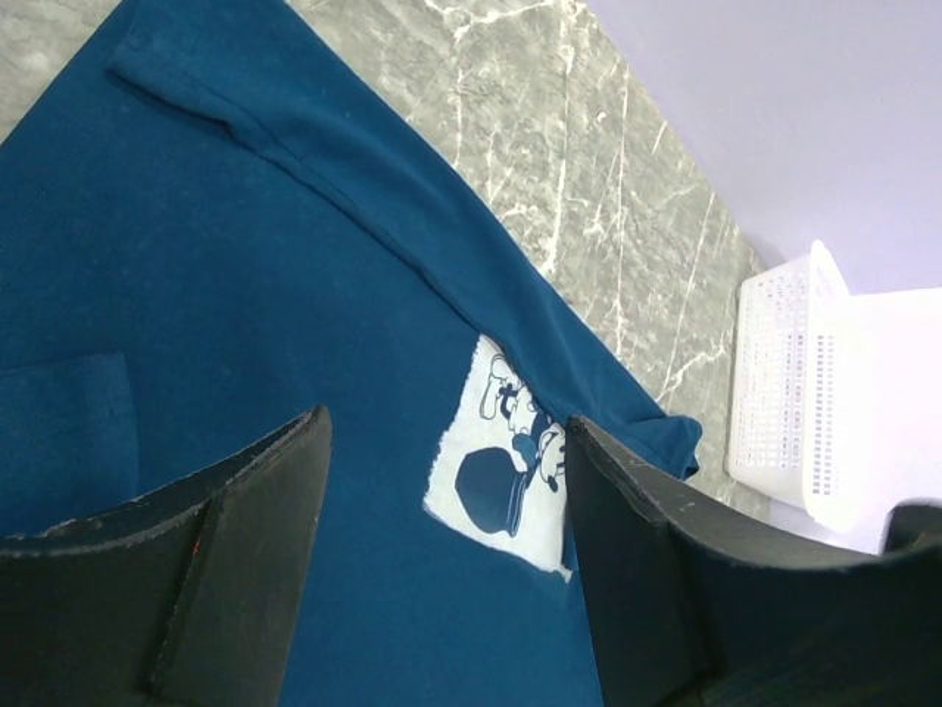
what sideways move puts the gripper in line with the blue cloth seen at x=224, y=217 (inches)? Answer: Relative to the jaws, the side-to-side position of the blue cloth seen at x=224, y=217 is 4.4 in left.
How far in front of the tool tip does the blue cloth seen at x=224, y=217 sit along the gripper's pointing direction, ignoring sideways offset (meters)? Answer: The along-axis distance from the fingertips to the blue cloth seen at x=224, y=217 works out to 0.143 m.
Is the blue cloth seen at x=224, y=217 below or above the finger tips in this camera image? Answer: The blue cloth seen at x=224, y=217 appears above the finger tips in the camera image.
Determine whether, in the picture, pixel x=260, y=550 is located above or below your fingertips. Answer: Pixel x=260, y=550 appears below the fingertips in the picture.
